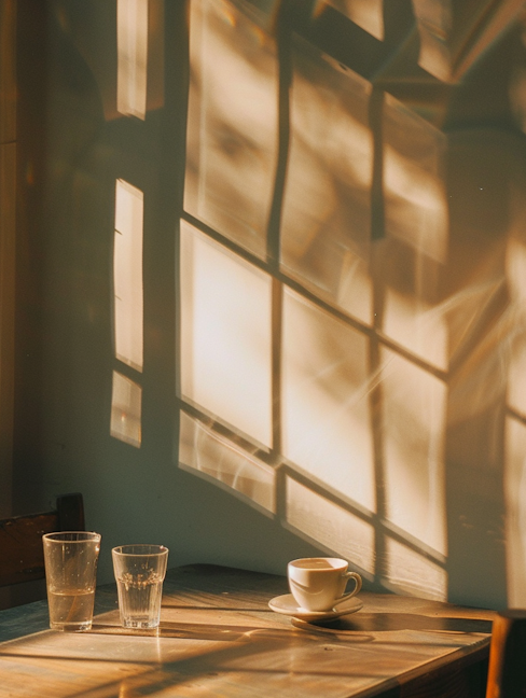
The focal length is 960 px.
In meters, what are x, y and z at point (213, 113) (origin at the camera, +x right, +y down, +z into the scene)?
(-0.10, -0.49, 2.02)

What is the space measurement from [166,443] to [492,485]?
2.42ft

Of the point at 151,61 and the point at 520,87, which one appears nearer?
the point at 520,87

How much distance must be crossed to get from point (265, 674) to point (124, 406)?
101 cm

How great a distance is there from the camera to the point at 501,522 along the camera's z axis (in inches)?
65.2

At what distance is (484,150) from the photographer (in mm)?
1687

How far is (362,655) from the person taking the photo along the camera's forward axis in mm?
1334

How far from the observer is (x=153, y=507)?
2112mm

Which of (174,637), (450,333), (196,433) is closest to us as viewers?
(174,637)

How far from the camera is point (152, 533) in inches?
83.2

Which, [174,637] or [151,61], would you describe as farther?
[151,61]

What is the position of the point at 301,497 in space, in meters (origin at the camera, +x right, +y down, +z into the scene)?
(0.08, 0.29, 1.90)

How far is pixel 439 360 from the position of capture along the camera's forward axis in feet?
5.69

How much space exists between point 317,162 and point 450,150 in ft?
0.90

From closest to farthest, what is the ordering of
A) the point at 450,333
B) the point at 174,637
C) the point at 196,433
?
the point at 174,637 → the point at 450,333 → the point at 196,433

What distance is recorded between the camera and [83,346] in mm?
2236

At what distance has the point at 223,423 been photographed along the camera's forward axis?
2007 millimetres

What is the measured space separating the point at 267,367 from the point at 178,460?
31 cm

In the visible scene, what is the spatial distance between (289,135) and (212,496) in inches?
29.7

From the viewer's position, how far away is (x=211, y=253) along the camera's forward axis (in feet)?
6.63

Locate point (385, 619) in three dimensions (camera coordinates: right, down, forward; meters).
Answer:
(0.20, 0.44, 1.55)

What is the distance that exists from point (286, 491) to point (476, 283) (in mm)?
562

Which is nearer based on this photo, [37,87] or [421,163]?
[421,163]
